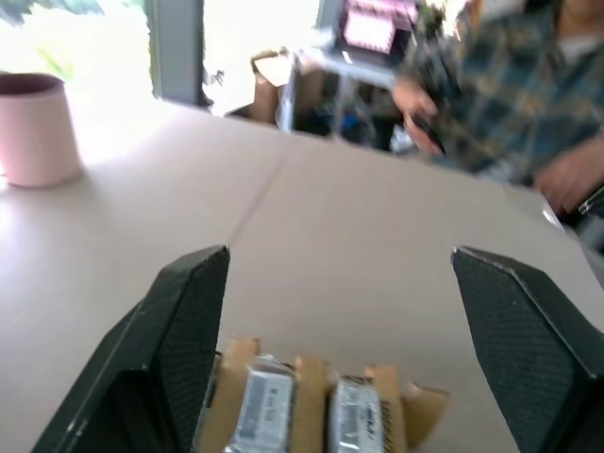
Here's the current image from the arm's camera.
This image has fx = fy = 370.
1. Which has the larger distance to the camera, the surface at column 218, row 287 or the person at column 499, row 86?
The person at column 499, row 86
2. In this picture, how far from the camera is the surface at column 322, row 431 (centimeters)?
About 18.2 cm
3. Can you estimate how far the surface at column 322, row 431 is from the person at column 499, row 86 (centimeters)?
About 88.8 cm
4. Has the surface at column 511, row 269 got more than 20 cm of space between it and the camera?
No
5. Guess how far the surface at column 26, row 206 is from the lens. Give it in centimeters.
About 35.8 cm
